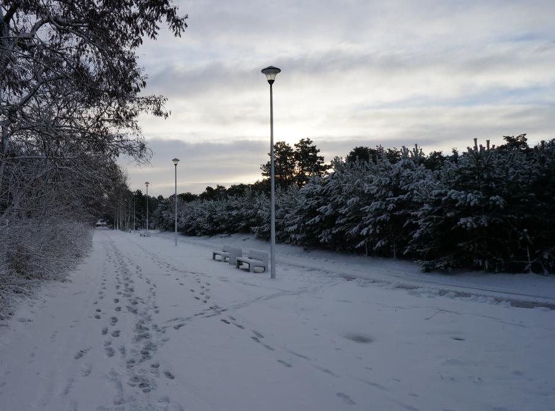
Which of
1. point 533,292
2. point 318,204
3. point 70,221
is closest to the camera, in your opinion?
point 533,292

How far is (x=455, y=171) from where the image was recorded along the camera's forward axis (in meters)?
10.3

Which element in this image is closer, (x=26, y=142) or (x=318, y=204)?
(x=26, y=142)

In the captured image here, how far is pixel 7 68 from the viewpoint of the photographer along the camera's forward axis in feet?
15.9

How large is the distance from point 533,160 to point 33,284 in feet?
45.2

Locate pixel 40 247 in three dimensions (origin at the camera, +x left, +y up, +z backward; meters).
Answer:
(5.10, -0.91, -7.44)

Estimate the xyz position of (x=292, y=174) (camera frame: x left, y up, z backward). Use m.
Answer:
(-2.24, 4.57, -51.41)

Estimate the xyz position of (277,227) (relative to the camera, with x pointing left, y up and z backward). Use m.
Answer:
(0.02, -1.46, -23.41)

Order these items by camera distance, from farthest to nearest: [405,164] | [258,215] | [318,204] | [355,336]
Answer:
[258,215] → [318,204] → [405,164] → [355,336]

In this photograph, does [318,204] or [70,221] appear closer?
[70,221]

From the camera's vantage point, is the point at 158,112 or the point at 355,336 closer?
the point at 355,336

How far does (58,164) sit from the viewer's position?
604cm

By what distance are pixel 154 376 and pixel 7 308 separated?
370cm

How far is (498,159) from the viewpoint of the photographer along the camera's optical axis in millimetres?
10188

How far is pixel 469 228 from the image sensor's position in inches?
369

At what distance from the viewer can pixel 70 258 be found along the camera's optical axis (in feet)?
35.1

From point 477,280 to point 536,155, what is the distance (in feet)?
12.9

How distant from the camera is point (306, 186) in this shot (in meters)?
18.2

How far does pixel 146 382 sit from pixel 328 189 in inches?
546

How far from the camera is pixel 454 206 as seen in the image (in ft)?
33.1

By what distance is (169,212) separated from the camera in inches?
2026

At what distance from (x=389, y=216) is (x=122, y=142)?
389 inches

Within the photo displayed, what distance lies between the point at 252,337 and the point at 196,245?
859 inches
